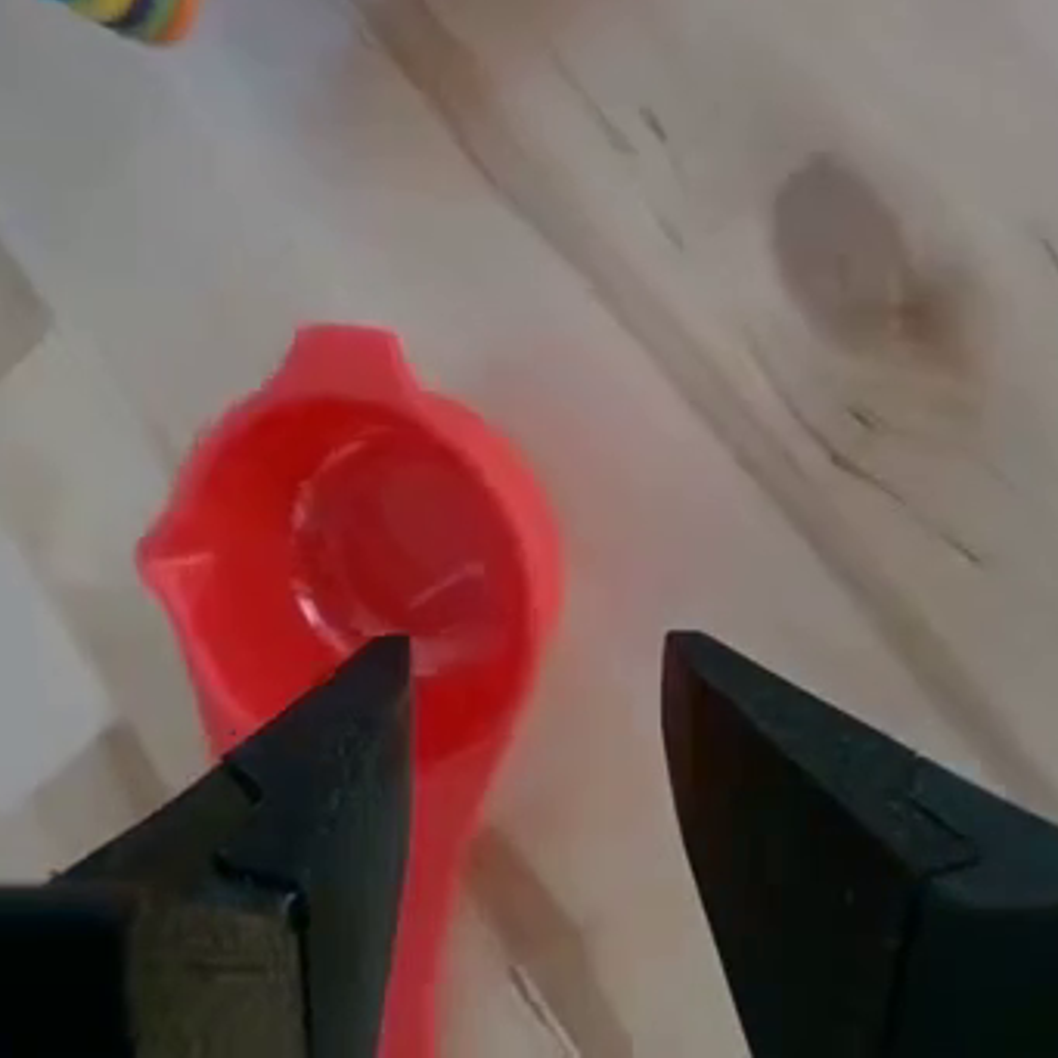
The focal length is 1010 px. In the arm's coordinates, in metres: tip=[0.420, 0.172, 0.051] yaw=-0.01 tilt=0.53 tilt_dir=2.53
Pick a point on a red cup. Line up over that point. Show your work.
Red cup: at (361, 575)
Spot straight below the gripper: (669, 600)
Gap right in the image: about -0.044 m
Gap up in the image: about 0.004 m
Image right, in the arm's axes = (cos(yaw), sin(yaw)) = (cos(-0.01), sin(-0.01)) = (1.000, -0.010)
Image up, in the arm's axes = (-sin(yaw), cos(yaw)) = (0.010, 1.000)
Move = gap right * image right + gap up * image up = -0.044 * (1.000, -0.010) + 0.004 * (0.010, 1.000) = (-0.044, 0.004) m
Goal = tip + move = (0.420, 0.172) + (-0.044, 0.004) = (0.376, 0.176) m
Distance to move = sqrt((-0.044)^2 + 0.004^2) = 0.044 m
Lined up to begin with (within 0.02 m)? 0.044 >= 0.02, so no
